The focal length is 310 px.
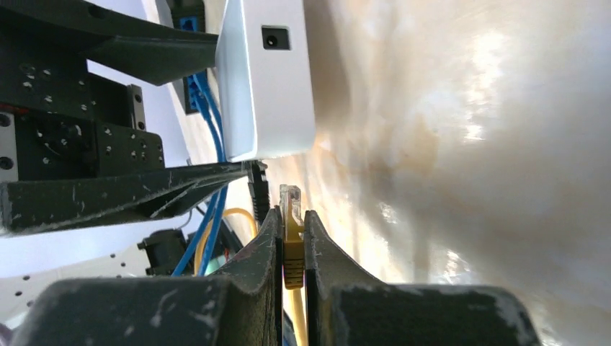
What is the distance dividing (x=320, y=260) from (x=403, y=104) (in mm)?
57

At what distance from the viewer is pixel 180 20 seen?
256mm

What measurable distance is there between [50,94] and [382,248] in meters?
0.182

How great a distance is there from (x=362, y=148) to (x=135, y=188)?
11.4 centimetres

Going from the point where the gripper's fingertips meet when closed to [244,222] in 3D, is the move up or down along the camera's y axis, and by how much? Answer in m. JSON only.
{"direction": "down", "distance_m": 0.045}

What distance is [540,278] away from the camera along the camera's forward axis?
0.266ft

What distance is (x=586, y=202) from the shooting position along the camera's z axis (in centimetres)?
6.6

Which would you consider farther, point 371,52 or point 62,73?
point 62,73

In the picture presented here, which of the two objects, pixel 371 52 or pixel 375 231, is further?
pixel 375 231

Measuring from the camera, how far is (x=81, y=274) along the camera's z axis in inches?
17.51

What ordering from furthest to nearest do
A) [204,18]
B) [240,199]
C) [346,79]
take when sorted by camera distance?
[240,199]
[204,18]
[346,79]

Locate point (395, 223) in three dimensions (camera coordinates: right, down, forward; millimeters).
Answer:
(37, 20, 128)

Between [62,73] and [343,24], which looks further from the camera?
[62,73]

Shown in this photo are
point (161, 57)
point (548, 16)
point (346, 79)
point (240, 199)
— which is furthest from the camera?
point (240, 199)

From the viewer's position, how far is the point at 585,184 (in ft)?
0.215

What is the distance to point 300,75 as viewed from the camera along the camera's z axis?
0.111 metres

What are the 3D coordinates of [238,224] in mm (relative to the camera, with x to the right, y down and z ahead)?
(-101, 75, 470)

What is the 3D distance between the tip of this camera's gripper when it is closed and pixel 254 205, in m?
0.032

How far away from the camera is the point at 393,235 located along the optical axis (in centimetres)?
13.2

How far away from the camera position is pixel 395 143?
0.112 metres

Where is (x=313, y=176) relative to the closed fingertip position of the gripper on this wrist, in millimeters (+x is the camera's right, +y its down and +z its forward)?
(9, -20, 32)

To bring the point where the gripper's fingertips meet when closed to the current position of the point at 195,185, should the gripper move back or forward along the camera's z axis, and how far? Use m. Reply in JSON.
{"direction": "forward", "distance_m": 0.035}

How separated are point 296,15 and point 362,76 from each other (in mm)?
32

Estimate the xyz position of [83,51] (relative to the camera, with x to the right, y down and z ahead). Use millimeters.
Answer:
(-124, -69, 172)

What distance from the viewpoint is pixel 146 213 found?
0.186 meters

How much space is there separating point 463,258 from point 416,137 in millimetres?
43

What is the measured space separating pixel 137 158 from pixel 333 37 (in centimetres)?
14.9
